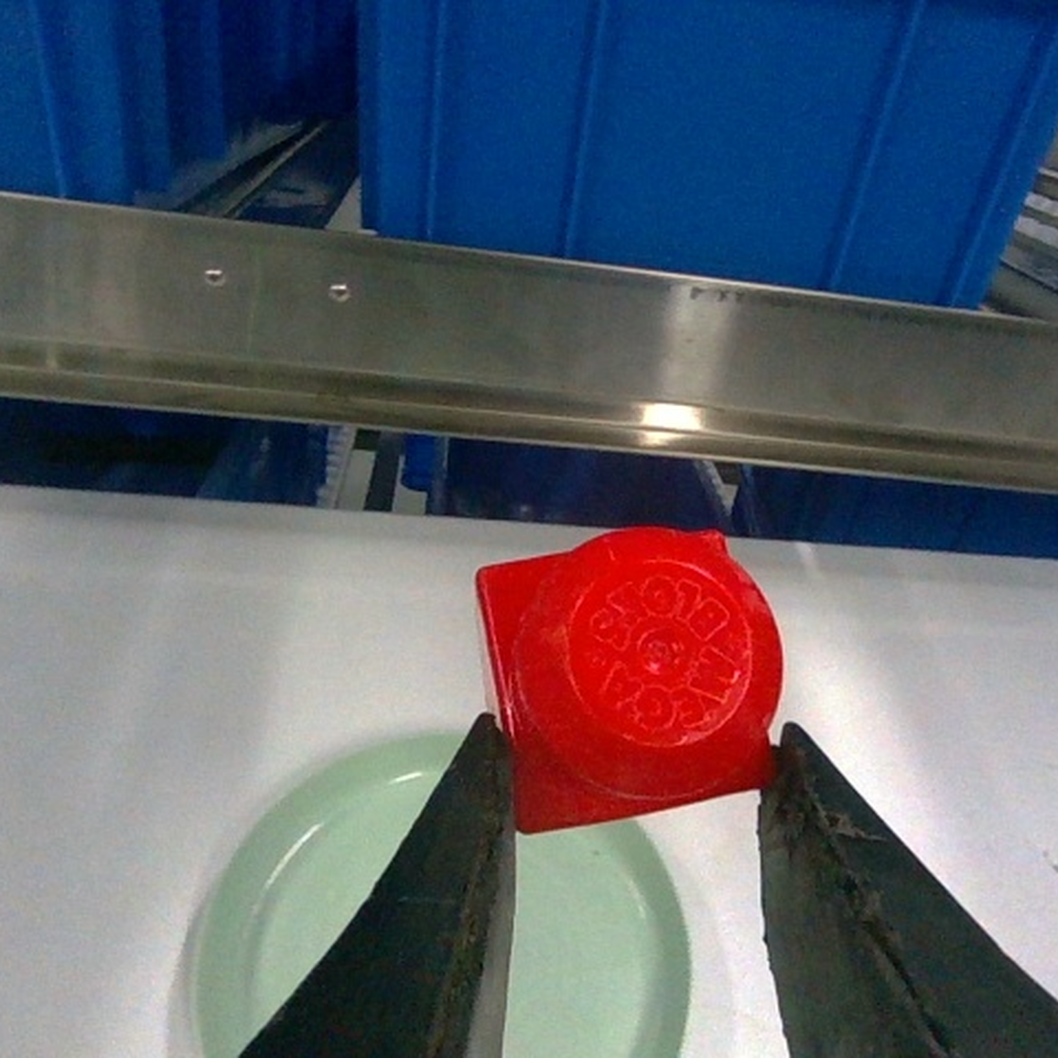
Given the green plate and the white table, the farther one from the lens is the white table.
The width across the red block works out to 3.2 cm.
The camera sees the red block at a depth of 9.3 cm.
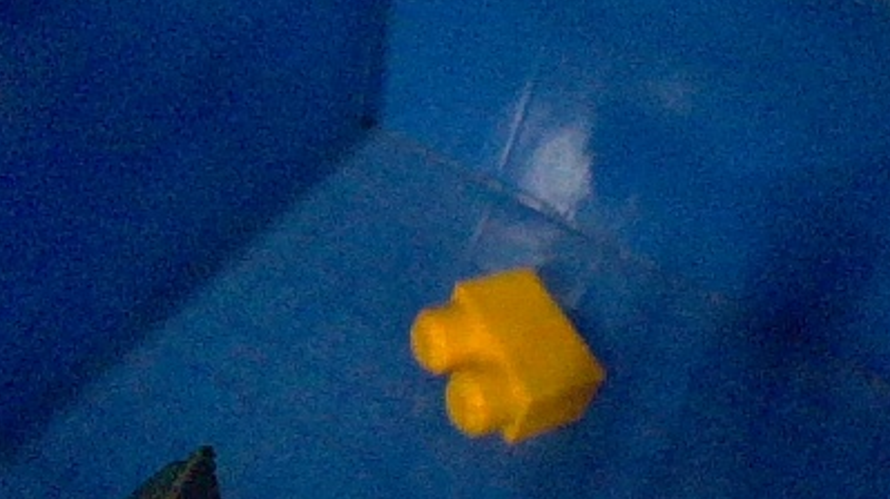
The width across the yellow block works out to 5.8 cm.
The camera sees the yellow block at a depth of 34.8 cm.
